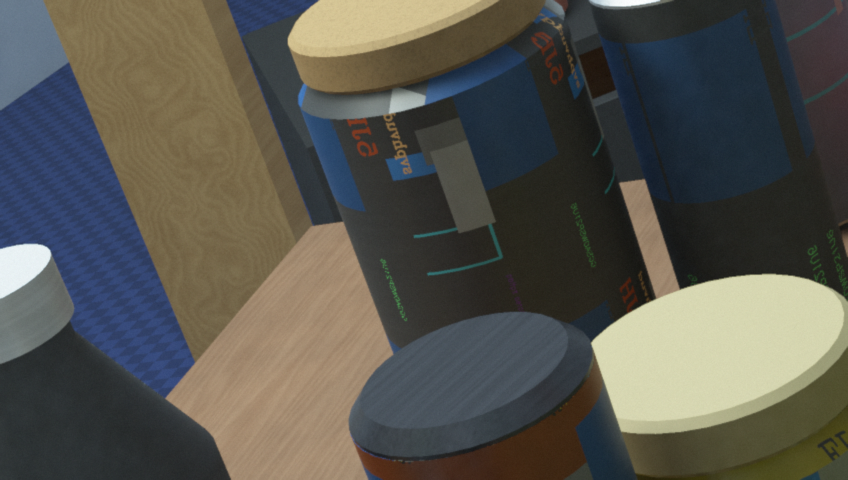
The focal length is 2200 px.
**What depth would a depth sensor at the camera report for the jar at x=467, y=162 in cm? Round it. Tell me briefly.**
About 62 cm from the camera.

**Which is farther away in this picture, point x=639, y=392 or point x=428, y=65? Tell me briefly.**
Looks like point x=428, y=65.

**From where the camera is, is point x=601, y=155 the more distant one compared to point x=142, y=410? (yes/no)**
yes

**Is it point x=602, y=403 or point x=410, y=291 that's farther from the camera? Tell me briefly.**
Farther: point x=410, y=291

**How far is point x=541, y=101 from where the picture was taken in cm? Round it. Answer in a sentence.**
It's about 62 cm away.

